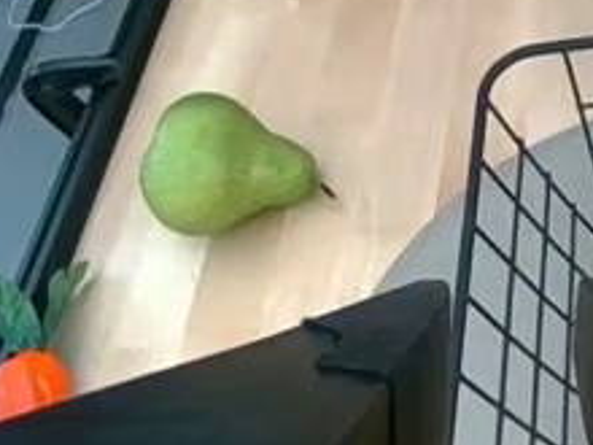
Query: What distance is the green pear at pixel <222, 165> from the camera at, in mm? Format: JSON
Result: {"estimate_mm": 517}
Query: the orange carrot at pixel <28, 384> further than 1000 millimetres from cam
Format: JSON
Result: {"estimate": false}
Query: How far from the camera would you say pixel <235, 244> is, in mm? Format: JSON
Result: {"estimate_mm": 560}
